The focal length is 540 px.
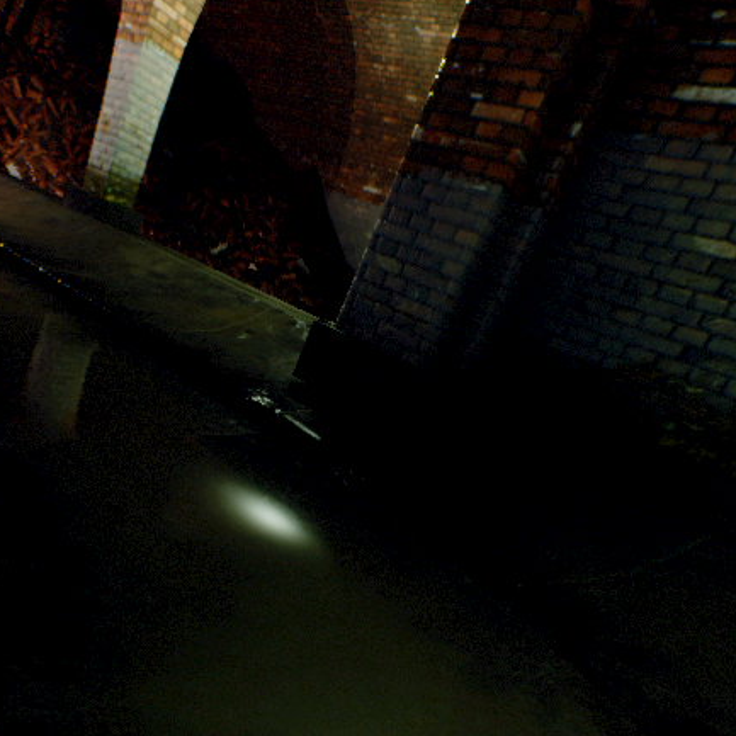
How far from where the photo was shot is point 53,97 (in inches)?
346

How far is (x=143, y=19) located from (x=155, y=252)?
8.27 feet

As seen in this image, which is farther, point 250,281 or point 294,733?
point 250,281

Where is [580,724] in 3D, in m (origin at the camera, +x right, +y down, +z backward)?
(0.60, 1.02, -1.54)

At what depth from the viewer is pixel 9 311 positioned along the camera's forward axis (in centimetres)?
300

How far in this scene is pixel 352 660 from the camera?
4.47 ft

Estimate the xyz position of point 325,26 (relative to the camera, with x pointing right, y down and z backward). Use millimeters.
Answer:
(-807, -5562, -9583)

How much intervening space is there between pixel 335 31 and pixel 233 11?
93.7 inches

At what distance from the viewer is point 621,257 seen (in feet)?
11.5

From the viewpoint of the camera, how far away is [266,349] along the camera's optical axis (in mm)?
3897

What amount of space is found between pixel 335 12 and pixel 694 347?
8.50 m

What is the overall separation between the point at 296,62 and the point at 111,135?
5567 mm

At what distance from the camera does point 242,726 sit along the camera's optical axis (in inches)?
39.6

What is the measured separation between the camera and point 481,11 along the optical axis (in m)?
3.35

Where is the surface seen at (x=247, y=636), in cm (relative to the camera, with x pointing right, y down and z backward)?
(-31, 67, -127)

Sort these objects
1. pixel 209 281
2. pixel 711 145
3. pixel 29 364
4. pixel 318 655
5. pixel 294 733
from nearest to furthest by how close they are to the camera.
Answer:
pixel 294 733
pixel 318 655
pixel 29 364
pixel 711 145
pixel 209 281

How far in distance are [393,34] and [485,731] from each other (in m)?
9.70

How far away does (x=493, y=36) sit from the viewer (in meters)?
3.31

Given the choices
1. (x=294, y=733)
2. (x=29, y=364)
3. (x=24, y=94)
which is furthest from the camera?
(x=24, y=94)

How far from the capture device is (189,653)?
113 centimetres

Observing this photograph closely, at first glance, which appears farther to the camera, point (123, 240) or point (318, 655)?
point (123, 240)

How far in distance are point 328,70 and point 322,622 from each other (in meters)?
10.5

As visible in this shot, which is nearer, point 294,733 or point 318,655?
point 294,733
